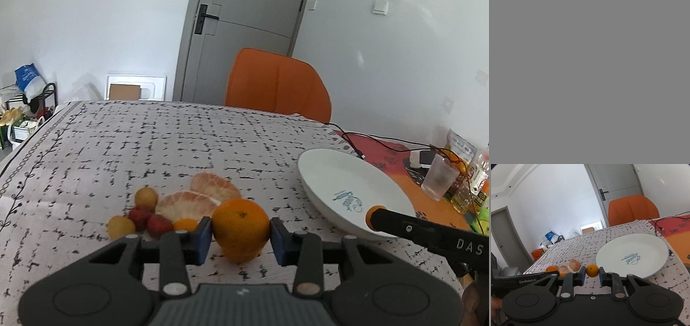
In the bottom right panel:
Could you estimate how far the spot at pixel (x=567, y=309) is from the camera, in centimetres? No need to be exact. Around 4 centimetres.
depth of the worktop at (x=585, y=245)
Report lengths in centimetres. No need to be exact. Maybe 45 centimetres.
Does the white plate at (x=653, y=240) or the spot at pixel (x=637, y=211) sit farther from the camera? That would be the spot at pixel (x=637, y=211).
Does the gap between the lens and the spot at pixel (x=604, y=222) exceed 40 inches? Yes.
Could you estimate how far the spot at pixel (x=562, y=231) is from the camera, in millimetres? Approximately 2017 millimetres.
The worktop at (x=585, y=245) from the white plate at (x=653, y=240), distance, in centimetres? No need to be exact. The distance is about 30 centimetres.
